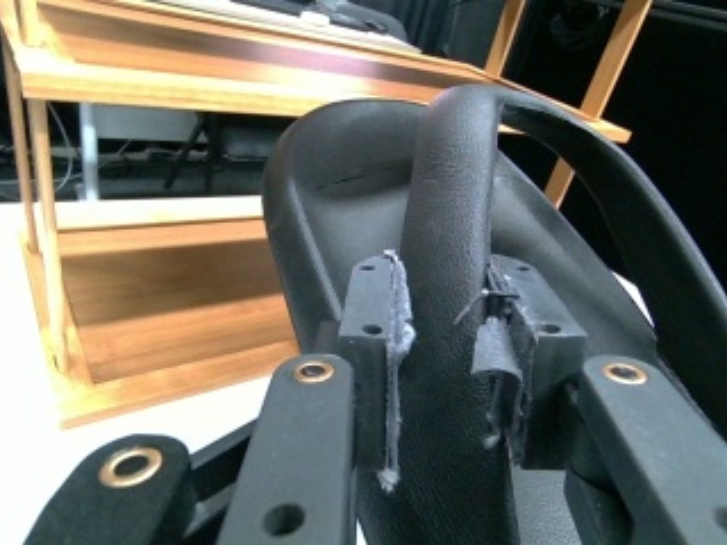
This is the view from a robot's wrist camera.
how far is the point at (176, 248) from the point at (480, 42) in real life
About 135.5 centimetres, straight-line.
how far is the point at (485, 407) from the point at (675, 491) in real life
About 4.0 centimetres, straight-line.
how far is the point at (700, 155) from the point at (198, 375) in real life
About 122.9 centimetres, straight-line.
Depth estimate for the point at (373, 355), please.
7.8 centimetres from the camera.
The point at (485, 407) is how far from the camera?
Somewhere near 8.7 centimetres.
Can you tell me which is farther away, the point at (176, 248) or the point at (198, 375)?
I'd go with the point at (176, 248).
